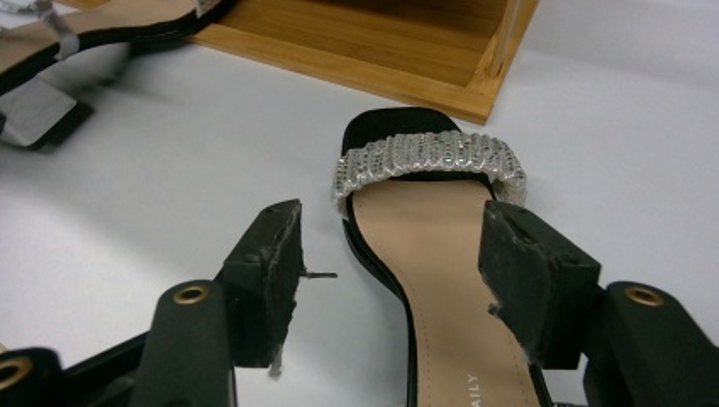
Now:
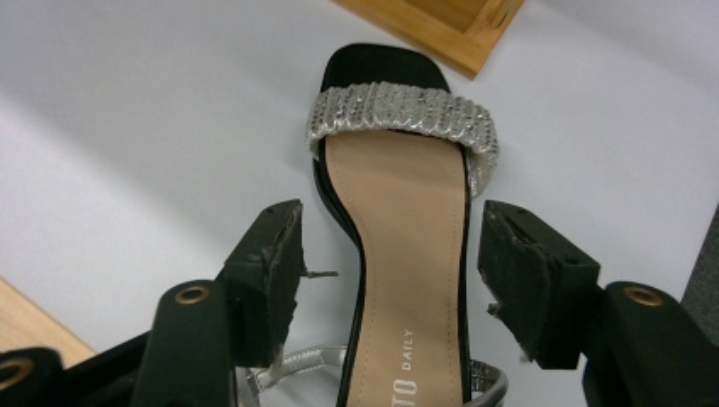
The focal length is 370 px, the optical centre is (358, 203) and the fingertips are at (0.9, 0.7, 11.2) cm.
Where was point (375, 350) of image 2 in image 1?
[438, 402]
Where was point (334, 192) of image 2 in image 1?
[368, 247]
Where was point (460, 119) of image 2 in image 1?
[478, 151]
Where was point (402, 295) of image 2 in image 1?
[457, 338]
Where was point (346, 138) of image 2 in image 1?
[372, 193]
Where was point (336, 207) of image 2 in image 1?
[372, 262]
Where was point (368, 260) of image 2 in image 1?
[413, 307]
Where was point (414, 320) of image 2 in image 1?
[475, 363]
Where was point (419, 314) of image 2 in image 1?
[480, 356]
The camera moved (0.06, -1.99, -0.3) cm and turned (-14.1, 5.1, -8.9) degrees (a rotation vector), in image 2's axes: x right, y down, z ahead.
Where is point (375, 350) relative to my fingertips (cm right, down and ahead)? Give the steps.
Same point in image 1: (438, 402)
Lens distortion: small
Without the rotation = (438, 402) rotated by (14.1, -5.1, 8.9) degrees = (377, 301)
Parallax in y = 301 - 350 = -49 px
Pixels from centre = 301 - 203 = 98 px
Depth = (focal length * move down - pixels from centre * move ahead) / parallax = (370 * (-1.99) - 98 * (-0.3)) / (-49) = (-736.3 - (-29.4)) / (-49) = -706.9 / (-49) = 14.4 cm
Right of the camera = (x - centre x) * depth / focal length = (375 - 358) * 14.4 / 370 = 0.7 cm
Down from the camera = (y - centre y) * depth / focal length = (350 - 203) * 14.4 / 370 = 5.7 cm
From the fingertips = (right, down, depth) - fingertips = (0.7, 5.7, 14.4) - (0.9, 0.7, 11.2) = (-0.2, 5.0, 3.2) cm
Between the fingers? no
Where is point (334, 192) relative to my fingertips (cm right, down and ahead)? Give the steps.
Same point in image 1: (368, 247)
Lens distortion: small
Without the rotation = (368, 247) rotated by (14.1, -5.1, 8.9) degrees = (335, 154)
Parallax in y = 154 - 192 = -38 px
Pixels from centre = 154 - 203 = -49 px
Depth = (focal length * move down - pixels from centre * move ahead) / parallax = (370 * (-1.99) - (-49) * (-0.3)) / (-38) = (-736.3 - 14.7) / (-38) = -751 / (-38) = 19.8 cm
Right of the camera = (x - centre x) * depth / focal length = (334 - 358) * 19.8 / 370 = -1.3 cm
Down from the camera = (y - centre y) * depth / focal length = (192 - 203) * 19.8 / 370 = -0.6 cm
From the fingertips = (right, down, depth) - fingertips = (-1.3, -0.6, 19.8) - (0.9, 0.7, 11.2) = (-2.2, -1.3, 8.6) cm
Between the fingers? no
